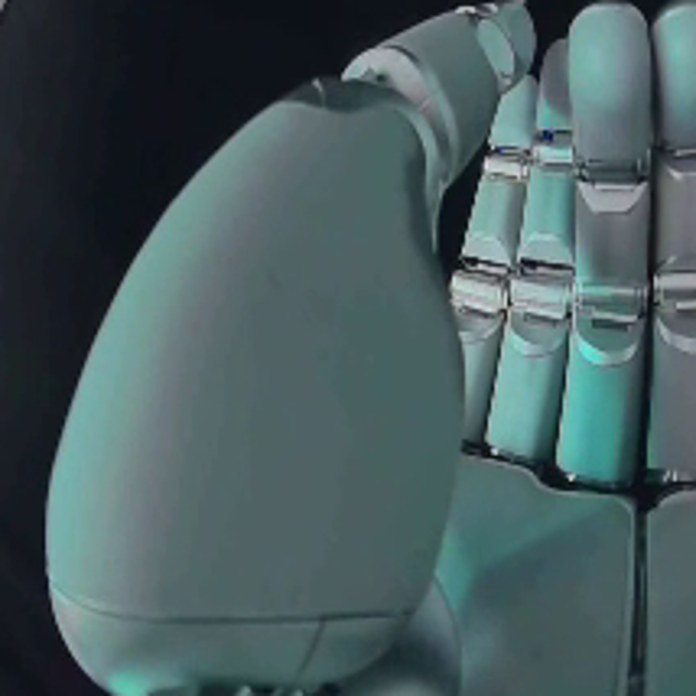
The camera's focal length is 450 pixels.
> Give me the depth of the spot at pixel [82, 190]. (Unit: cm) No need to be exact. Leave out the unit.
83
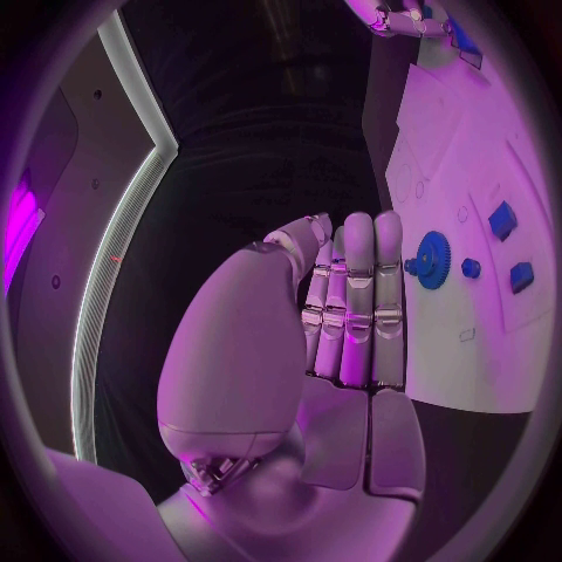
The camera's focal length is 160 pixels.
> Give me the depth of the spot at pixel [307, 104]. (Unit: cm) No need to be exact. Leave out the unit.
81
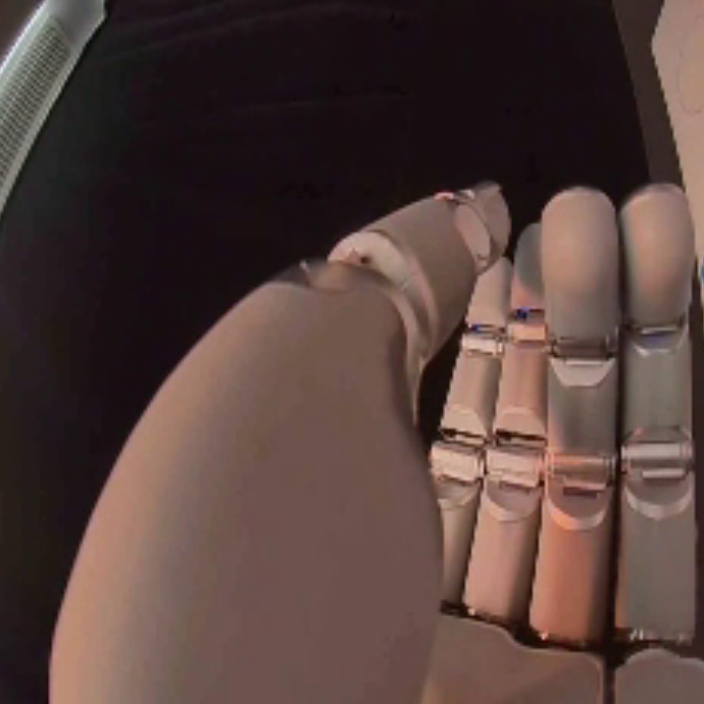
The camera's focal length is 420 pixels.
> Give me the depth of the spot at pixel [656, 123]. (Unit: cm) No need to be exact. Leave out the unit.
30
